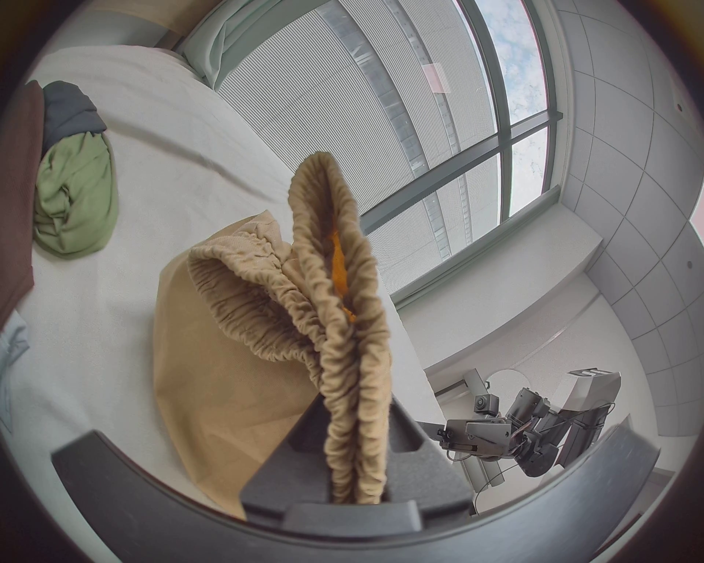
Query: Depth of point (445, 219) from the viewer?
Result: I'd say 1.57 m.
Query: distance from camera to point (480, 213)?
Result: I'd estimate 1.65 m.
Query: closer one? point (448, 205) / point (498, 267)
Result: Going with point (448, 205).
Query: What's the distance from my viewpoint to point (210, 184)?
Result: That's 0.27 m.
